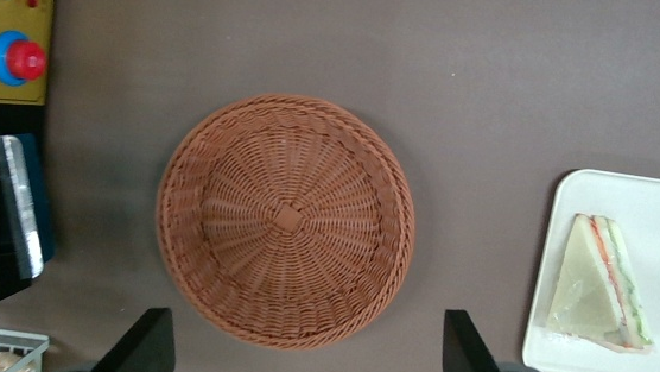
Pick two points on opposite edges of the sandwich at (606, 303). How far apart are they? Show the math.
Physical size: about 12.3 cm
Edge pixels: (597, 342), (623, 240)
Size in pixels = sqrt((623 - 597)^2 + (342 - 240)^2) = 105 px
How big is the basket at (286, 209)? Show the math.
Physical size: about 29.3 cm
Edge pixels: (158, 221), (413, 221)
Size in pixels = 413 - 158 = 255 px
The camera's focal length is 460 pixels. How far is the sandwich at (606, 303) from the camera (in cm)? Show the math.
Depth = focal length * physical size / size in pixels = 460 * 12.3 / 105 = 53.9 cm
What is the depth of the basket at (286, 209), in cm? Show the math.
Depth = focal length * physical size / size in pixels = 460 * 29.3 / 255 = 52.9 cm
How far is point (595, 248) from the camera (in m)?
0.540
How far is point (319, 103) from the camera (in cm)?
49.9
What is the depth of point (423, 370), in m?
0.585
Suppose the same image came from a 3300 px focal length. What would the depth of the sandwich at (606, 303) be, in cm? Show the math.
Depth = focal length * physical size / size in pixels = 3300 * 12.3 / 105 = 386.6 cm
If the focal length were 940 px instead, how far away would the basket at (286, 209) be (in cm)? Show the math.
Depth = focal length * physical size / size in pixels = 940 * 29.3 / 255 = 108.0 cm
